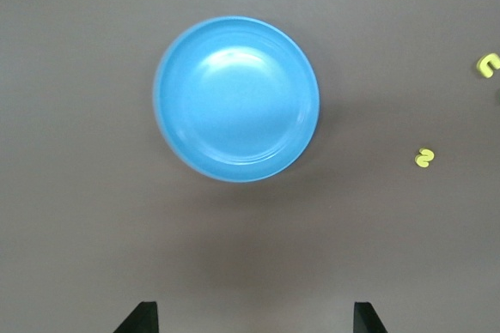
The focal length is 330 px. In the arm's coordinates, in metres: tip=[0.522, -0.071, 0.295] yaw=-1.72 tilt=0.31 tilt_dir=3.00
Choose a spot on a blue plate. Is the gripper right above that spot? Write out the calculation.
Blue plate: at (235, 89)
Going straight down, the gripper lands at: (268, 142)
Gap right in the image ≈ -0.040 m
Gap up in the image ≈ 0.068 m
Image right, in the arm's axes = (cos(yaw), sin(yaw)) = (cos(-1.72), sin(-1.72)) = (-0.149, -0.989)
Image up, in the arm's axes = (-sin(yaw), cos(yaw)) = (0.989, -0.149)
Move = gap right · image right + gap up · image up = -0.040 · (-0.149, -0.989) + 0.068 · (0.989, -0.149) = (0.073, 0.029) m
Goal = tip + move = (0.522, -0.071) + (0.073, 0.029) = (0.595, -0.042) m
Distance to move = √(0.073² + 0.029²) = 0.079 m
Lined up (within 0.02 m)? 0.079 ≥ 0.02, so no
